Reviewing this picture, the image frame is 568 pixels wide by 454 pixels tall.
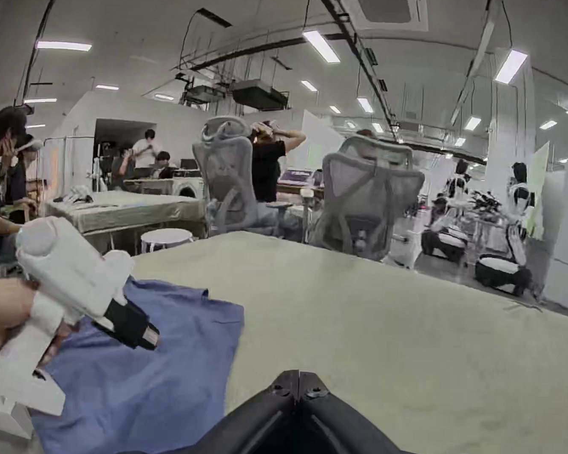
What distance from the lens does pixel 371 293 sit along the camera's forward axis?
2.297ft

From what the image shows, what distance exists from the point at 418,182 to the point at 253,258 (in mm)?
853

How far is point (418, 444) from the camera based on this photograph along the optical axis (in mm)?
201

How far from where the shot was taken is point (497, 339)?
435 mm

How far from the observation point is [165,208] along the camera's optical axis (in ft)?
5.872

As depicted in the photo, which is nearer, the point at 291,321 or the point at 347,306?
the point at 291,321

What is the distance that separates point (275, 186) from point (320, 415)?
1691mm

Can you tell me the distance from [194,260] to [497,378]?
999mm

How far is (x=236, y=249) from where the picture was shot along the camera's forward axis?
1.043 meters

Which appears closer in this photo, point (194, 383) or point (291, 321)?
point (194, 383)

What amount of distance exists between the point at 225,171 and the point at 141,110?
6.217 metres

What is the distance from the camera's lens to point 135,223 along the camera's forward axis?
62.17 inches

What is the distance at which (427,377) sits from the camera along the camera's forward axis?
0.338 meters

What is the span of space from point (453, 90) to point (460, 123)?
1156 mm

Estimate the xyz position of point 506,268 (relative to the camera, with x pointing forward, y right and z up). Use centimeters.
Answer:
(189.4, 246.1, -34.8)

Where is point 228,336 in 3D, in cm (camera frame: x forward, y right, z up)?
(43.6, -11.4, -21.2)

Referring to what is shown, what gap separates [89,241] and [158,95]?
6660 millimetres

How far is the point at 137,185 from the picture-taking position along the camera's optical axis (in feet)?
9.775

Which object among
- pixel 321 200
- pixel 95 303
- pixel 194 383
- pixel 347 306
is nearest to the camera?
pixel 95 303

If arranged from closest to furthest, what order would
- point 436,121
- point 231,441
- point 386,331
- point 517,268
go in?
point 231,441
point 386,331
point 517,268
point 436,121

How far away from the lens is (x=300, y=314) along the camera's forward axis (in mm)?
557

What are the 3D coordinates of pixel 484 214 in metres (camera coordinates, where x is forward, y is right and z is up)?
(2.618, 2.766, 0.303)

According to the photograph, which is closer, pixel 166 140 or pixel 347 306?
pixel 347 306
